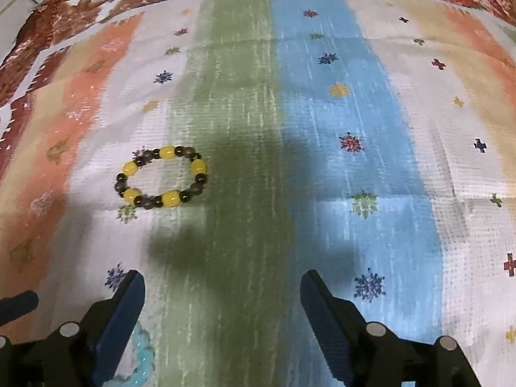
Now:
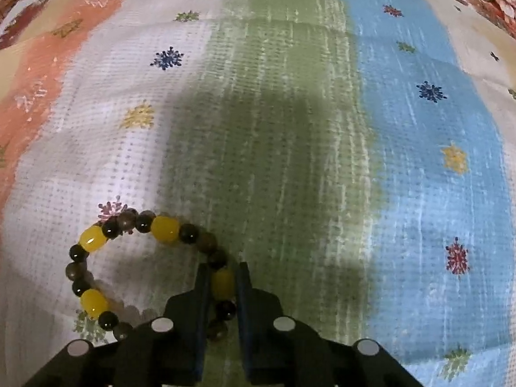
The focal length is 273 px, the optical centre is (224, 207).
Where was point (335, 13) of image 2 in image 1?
[263, 28]
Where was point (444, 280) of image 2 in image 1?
[340, 154]
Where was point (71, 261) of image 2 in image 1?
[118, 181]
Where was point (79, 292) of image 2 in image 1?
[122, 193]
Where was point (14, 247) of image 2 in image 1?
[78, 188]
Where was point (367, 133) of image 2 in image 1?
[275, 88]
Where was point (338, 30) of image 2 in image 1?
[264, 39]
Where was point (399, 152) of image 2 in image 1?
[298, 94]
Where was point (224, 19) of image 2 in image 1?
[194, 48]
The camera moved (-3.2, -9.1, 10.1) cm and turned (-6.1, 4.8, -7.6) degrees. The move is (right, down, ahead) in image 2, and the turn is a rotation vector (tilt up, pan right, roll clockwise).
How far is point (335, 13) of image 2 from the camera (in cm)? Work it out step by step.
In image 1: (263, 28)
Lens distortion: too large to triangulate
Depth by eye ≈ 17.3 cm
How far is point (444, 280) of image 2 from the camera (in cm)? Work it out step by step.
In image 1: (340, 154)
Lens distortion: too large to triangulate
Depth by eye ≈ 10.2 cm
